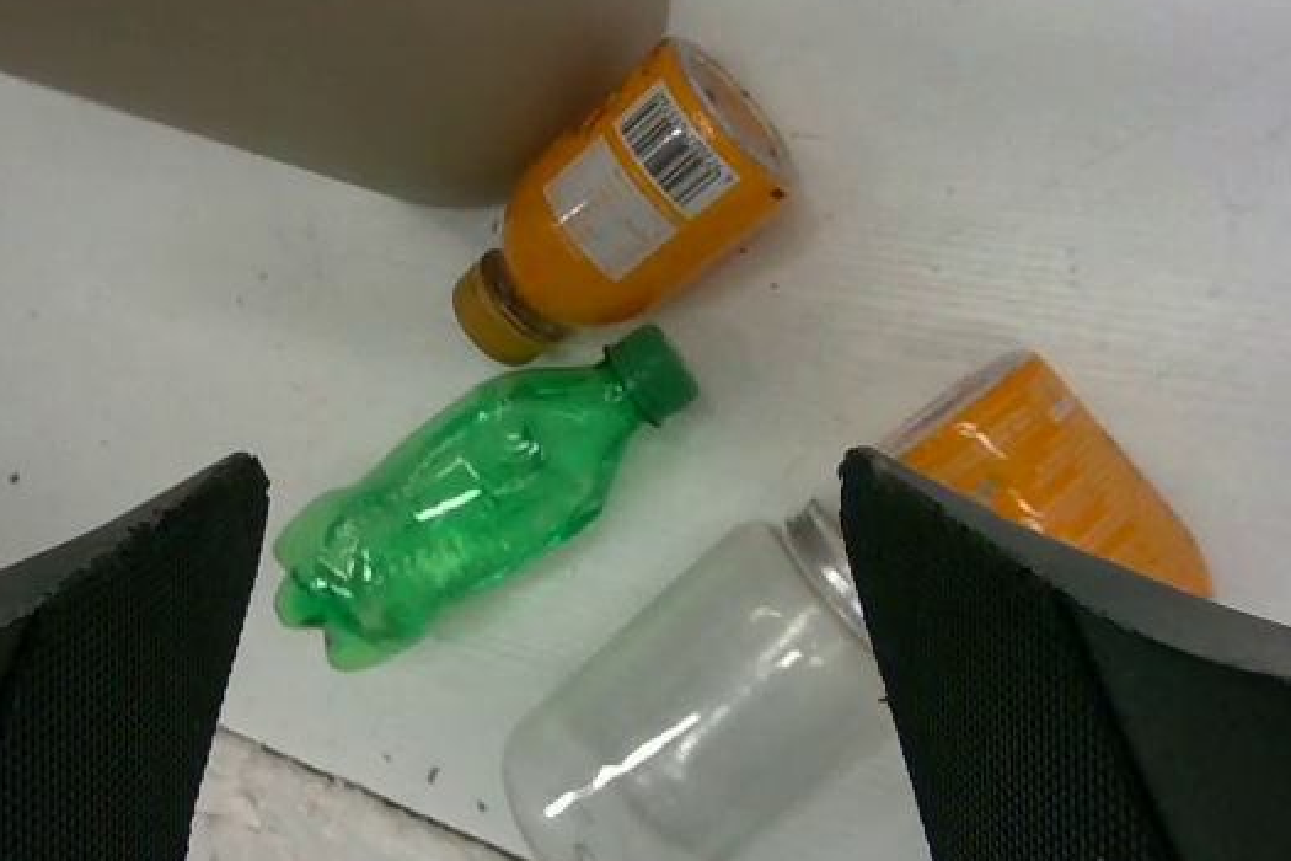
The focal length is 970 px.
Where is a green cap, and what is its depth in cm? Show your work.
Position in the image: (645, 357)
Endpoints: (629, 336), (677, 410)
Apparent size = √((677 − 629)² + (410 − 336)²) = 88 px
Real size ≈ 2.9 cm
Distance from the camera = focal length × real size ÷ apparent size = 970 × 2.9 ÷ 88 = 32.0 cm
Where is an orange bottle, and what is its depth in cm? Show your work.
Position in the image: (638, 198)
Endpoints: (549, 151), (676, 288)
Apparent size = √((676 − 549)² + (288 − 151)²) = 187 px
Real size ≈ 5.9 cm
Distance from the camera = focal length × real size ÷ apparent size = 970 × 5.9 ÷ 187 = 30.6 cm
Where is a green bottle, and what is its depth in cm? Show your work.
Position in the image: (507, 471)
Endpoints: (283, 623), (679, 357)
Apparent size = √((679 − 283)² + (623 − 357)²) = 477 px
Real size ≈ 16.1 cm
Distance from the camera = focal length × real size ÷ apparent size = 970 × 16.1 ÷ 477 = 32.7 cm
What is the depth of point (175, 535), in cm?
11.3
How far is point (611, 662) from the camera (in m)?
0.291
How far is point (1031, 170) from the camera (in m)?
0.311
